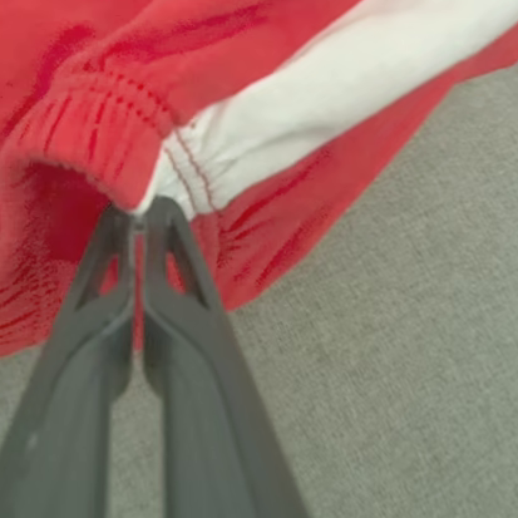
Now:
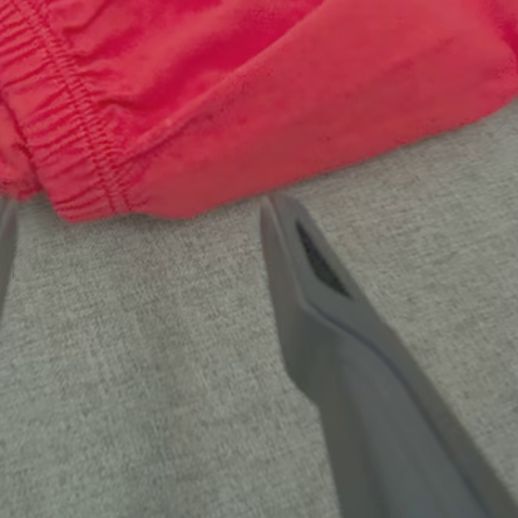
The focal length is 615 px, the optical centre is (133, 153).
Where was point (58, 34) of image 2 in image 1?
moved
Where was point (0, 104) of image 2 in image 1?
moved
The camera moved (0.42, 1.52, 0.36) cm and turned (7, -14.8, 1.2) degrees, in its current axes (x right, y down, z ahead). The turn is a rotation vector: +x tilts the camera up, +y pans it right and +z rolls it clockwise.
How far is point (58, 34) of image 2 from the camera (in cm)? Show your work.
In image 1: it moved, so can't triangulate
Estimated depth ≈ 14.6 cm
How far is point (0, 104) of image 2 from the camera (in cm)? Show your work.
In image 1: it moved, so can't triangulate
Estimated depth ≈ 14.6 cm
